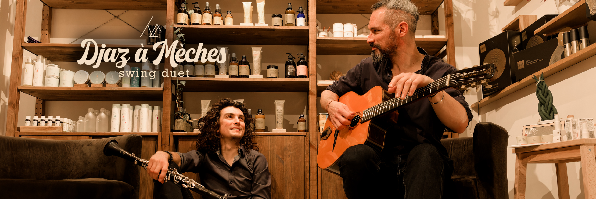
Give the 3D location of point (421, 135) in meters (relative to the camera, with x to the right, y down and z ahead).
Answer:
(0.51, 0.15, 1.60)

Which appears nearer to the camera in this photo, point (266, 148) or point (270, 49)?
point (266, 148)

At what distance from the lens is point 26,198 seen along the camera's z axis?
1494 mm

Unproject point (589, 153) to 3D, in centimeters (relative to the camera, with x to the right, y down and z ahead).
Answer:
(113, 21, 151)

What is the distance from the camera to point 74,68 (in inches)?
127

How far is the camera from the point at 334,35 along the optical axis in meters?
3.05

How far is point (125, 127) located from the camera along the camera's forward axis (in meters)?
2.84

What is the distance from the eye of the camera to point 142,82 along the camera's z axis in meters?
2.93

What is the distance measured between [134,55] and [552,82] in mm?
2958

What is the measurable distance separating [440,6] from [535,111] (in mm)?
1321

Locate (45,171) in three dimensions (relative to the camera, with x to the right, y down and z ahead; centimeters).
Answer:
(-126, 36, 194)

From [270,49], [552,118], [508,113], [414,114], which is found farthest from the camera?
[270,49]

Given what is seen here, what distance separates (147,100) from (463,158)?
2474 mm

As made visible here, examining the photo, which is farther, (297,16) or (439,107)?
(297,16)

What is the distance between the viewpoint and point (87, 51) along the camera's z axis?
9.72 ft

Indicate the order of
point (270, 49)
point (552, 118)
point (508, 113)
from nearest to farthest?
point (552, 118) < point (508, 113) < point (270, 49)

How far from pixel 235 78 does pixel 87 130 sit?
1.17 m

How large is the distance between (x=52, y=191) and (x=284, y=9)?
2313 mm

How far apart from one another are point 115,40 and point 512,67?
10.1ft

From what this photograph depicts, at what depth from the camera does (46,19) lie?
3234mm

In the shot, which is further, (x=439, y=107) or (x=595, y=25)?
(x=595, y=25)

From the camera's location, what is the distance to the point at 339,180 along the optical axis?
8.91 feet

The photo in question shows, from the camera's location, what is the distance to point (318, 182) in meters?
2.73
